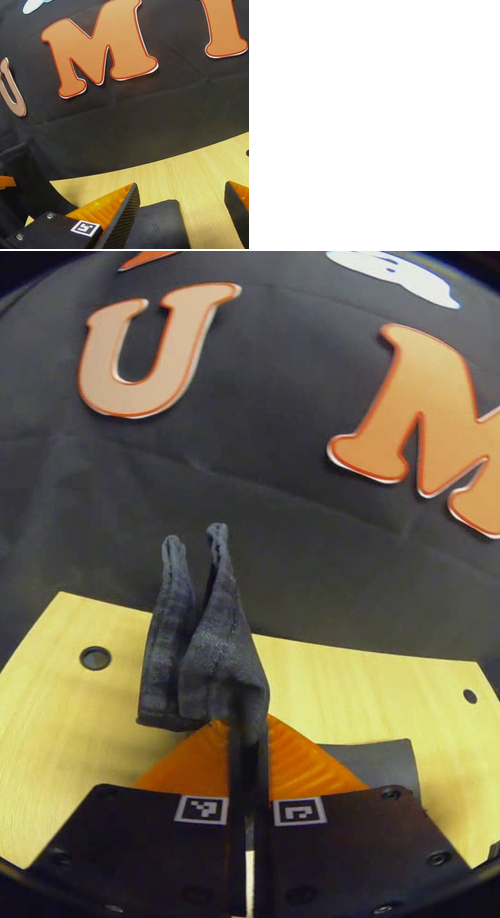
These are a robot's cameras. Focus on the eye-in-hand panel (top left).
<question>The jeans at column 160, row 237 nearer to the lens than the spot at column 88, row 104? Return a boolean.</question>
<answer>True</answer>
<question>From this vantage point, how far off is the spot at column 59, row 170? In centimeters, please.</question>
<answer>79.8 cm</answer>
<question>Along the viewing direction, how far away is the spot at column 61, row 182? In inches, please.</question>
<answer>30.2 in</answer>
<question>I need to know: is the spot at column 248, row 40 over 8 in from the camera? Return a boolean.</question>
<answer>True</answer>
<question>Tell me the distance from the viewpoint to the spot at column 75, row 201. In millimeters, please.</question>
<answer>587 mm</answer>
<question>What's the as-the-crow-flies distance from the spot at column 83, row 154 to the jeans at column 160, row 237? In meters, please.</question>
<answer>0.493 m</answer>
